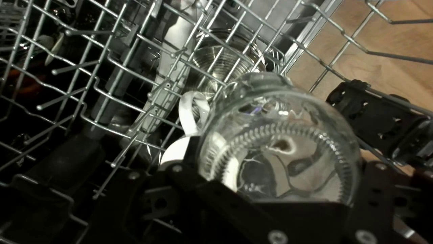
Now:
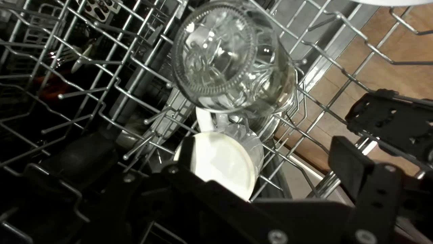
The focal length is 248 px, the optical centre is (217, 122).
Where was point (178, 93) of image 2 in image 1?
[161, 89]
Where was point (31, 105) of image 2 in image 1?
[8, 109]
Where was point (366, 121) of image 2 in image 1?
[341, 112]
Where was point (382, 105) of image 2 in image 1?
[356, 96]
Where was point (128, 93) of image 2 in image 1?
[109, 94]
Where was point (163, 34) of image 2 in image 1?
[139, 33]
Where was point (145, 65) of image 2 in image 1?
[124, 65]
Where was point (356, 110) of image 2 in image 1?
[332, 99]
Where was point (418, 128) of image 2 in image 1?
[385, 124]
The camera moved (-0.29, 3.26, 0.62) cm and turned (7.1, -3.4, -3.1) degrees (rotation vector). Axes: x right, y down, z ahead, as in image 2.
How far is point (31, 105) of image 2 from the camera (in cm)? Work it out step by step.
Match in image 1: (8, 109)
Lens distortion: small
Corrected for the turn = (8, 109) rotated by (-7.1, 3.4, 3.1) degrees = (32, 129)
Parallax in y = 129 - 105 = 24 px
Pixels from centre = 129 - 122 = 7 px
Depth = (focal length × move down - pixels from centre × move ahead) / parallax = (248 × 3.26 - 7 × 0.62) / 24 = (808.48 - 4.34) / 24 = 804.14 / 24 = 33.5 cm
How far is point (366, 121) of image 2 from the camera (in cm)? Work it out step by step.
Match in image 1: (341, 112)
Lens distortion: small
Corrected for the turn = (341, 112) rotated by (-7.1, 3.4, 3.1) degrees = (360, 150)
Parallax in y = 150 - 121 = 29 px
Pixels from centre = 150 - 122 = 28 px
Depth = (focal length × move down - pixels from centre × move ahead) / parallax = (248 × 3.26 - 28 × 0.62) / 29 = (808.48 - 17.36) / 29 = 791.12 / 29 = 27.3 cm
